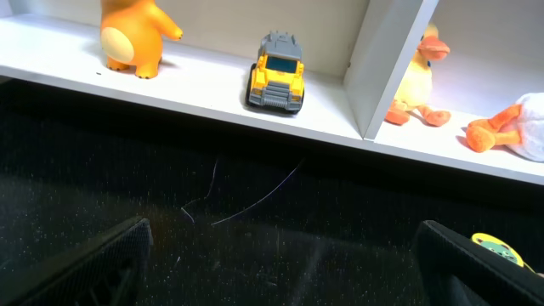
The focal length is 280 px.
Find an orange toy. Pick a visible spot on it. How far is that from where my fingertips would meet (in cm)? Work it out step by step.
Where the fingertips would meet: pixel (266, 255), depth ≈ 9.6 cm
Orange toy: pixel (137, 22), depth ≈ 28.9 cm
Ahead = object depth − fingertip depth = 28.9 − 9.6 = 19.3 cm
Right of the fingertips ≈ -13.6 cm
Down from the fingertips ≈ -17.5 cm
Total distance = √(ahead² + right² + down²) = √(19.3² + (-13.6)² + (-17.5)²) = 29.4 cm
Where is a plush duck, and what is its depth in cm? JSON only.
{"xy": [412, 94], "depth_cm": 35.4}
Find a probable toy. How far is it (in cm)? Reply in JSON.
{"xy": [274, 92], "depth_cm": 28.7}
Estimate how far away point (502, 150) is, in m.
0.339
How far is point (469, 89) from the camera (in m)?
0.414
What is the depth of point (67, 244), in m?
0.242
